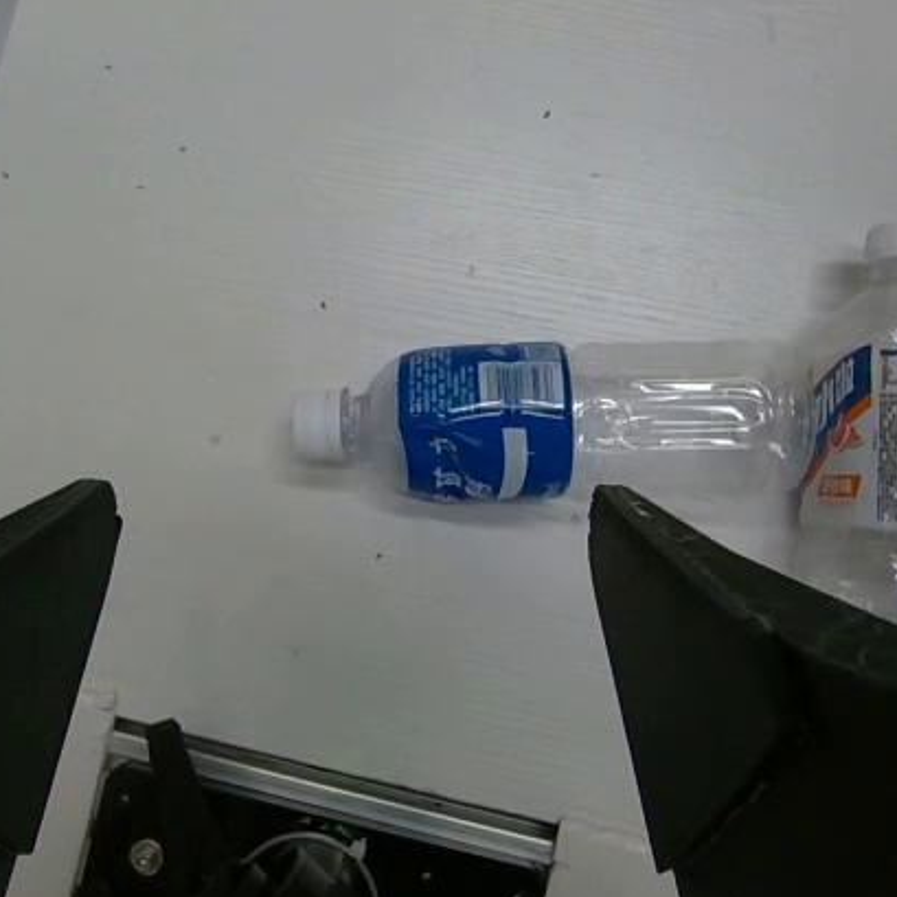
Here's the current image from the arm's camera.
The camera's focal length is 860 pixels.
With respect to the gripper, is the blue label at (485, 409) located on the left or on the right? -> right
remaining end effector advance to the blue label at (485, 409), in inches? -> 5.2
